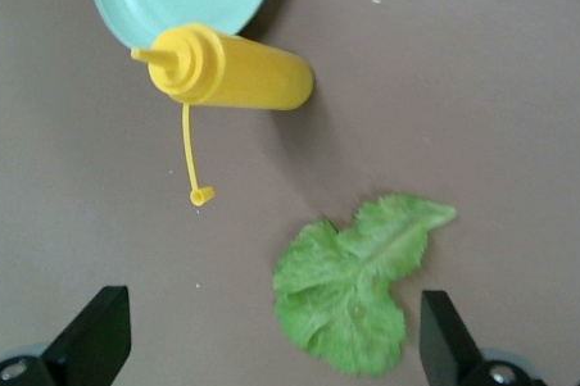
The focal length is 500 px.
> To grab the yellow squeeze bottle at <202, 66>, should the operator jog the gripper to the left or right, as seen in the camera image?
Left
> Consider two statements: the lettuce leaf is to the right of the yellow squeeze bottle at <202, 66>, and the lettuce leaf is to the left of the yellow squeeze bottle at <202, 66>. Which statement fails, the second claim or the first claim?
The second claim
